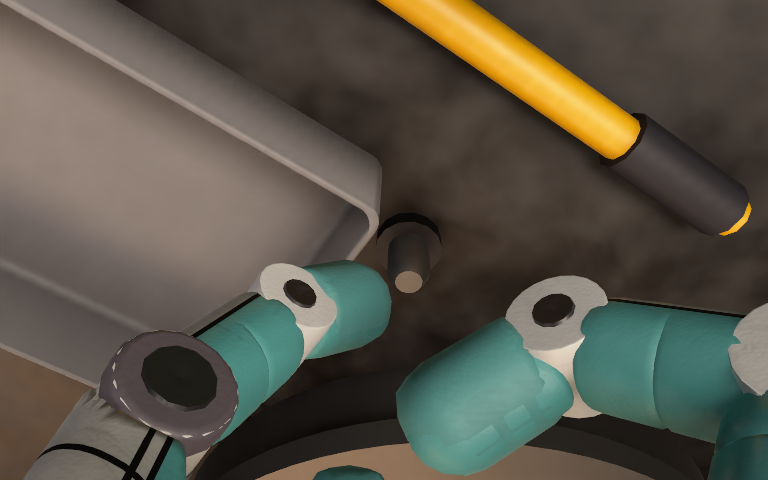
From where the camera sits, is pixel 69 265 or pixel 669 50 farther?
pixel 69 265

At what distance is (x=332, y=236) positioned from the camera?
247 millimetres

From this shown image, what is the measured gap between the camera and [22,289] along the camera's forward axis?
0.26m

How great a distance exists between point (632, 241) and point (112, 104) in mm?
202

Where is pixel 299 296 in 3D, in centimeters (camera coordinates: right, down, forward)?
(-1.3, 0.9, 9.7)

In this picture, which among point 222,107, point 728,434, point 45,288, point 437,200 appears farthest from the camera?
point 45,288

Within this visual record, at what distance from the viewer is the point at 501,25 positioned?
7.87 inches

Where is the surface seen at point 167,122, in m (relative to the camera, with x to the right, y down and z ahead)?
(-0.077, -0.042, 0.228)

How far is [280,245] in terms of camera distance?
25.6cm

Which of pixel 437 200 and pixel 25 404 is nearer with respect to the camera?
pixel 437 200

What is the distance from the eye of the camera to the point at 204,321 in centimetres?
8.5

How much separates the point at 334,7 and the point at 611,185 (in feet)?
0.39

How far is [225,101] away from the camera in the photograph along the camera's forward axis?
0.20 metres

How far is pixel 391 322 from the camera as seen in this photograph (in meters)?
0.28

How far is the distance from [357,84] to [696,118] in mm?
119

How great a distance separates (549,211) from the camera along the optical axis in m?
0.25

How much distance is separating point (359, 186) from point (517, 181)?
6.7 cm

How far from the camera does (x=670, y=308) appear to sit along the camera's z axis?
7.5 cm

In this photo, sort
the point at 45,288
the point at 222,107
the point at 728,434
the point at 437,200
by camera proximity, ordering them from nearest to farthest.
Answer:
1. the point at 728,434
2. the point at 222,107
3. the point at 437,200
4. the point at 45,288

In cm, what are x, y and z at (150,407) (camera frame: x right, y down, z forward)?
(-2.5, 1.8, 6.7)

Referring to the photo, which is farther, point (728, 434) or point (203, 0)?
point (203, 0)

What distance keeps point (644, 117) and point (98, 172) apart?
0.646 ft

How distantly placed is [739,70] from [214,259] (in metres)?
0.20
